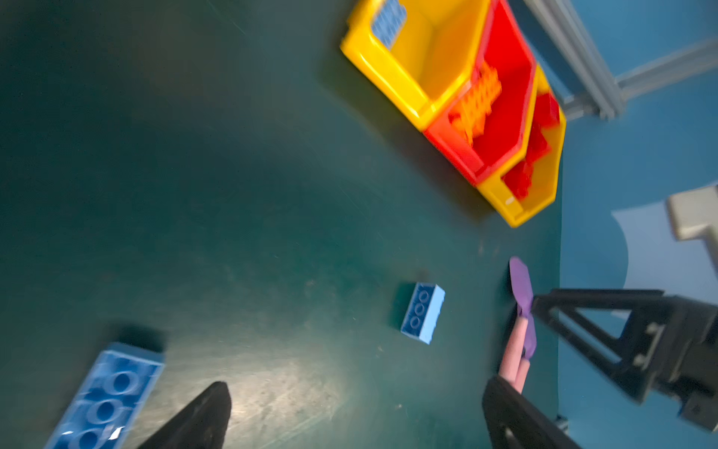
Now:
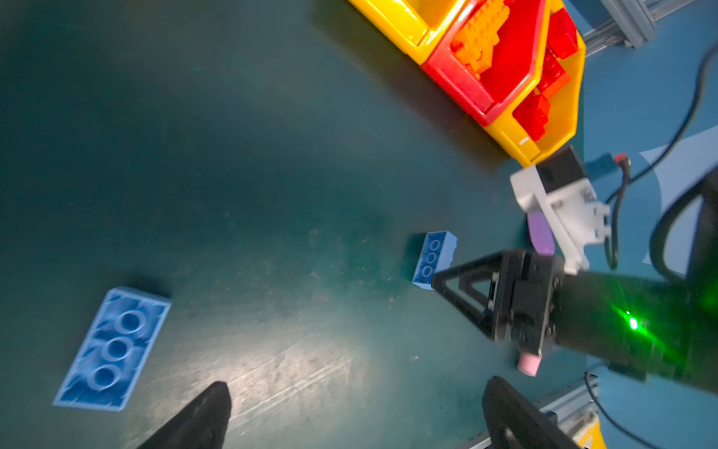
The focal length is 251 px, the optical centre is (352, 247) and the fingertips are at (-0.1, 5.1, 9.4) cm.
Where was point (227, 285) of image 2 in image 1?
[221, 337]
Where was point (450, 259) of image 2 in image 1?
[437, 312]
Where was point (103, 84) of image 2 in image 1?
[116, 142]
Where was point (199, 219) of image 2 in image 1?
[198, 272]
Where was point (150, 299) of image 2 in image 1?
[144, 358]
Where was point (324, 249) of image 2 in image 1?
[318, 299]
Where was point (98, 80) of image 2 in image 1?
[111, 138]
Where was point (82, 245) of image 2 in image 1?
[80, 301]
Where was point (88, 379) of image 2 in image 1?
[71, 444]
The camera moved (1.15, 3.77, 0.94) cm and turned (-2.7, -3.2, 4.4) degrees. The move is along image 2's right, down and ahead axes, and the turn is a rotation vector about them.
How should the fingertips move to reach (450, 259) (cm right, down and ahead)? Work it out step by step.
Match in image 1: (437, 312)
Lens distortion: small, but non-square pixels can throw off triangulation
Depth ≈ 29.0 cm
Right of the camera = (x - centre x) × depth / focal length = (450 - 352) × 29.0 / 251 = 11.3 cm
Down from the camera = (y - centre y) × depth / focal length = (259 - 247) × 29.0 / 251 = 1.4 cm
From the fingertips = (right, down, depth) - fingertips = (11.3, 1.4, 29.0) - (-0.1, 5.1, 9.4) = (11.4, -3.7, 19.6) cm
Would closing now pinch that exact spot? no
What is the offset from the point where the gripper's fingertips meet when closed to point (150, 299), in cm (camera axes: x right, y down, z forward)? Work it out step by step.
Match in image 1: (144, 358)
Lens distortion: small
Without the rotation = (144, 358) rotated by (2.7, 3.2, -4.4) degrees = (178, 354)
Shift in y = 354 - 299 = 55 px
Pixels from centre = 354 - 247 = 107 px
Depth = (focal length × move down - pixels from centre × move ahead) / shift = (251 × 3.77 - 107 × 0.94) / 55 = (946.27 - 100.58) / 55 = 845.69 / 55 = 15.4 cm
Right of the camera ≈ -12.4 cm
Down from the camera ≈ 2.9 cm
From the fingertips = (right, down, depth) - fingertips = (-12.4, 2.9, 15.4) - (-0.1, 5.1, 9.4) = (-12.3, -2.2, 6.0) cm
Would closing now pinch that exact spot? no
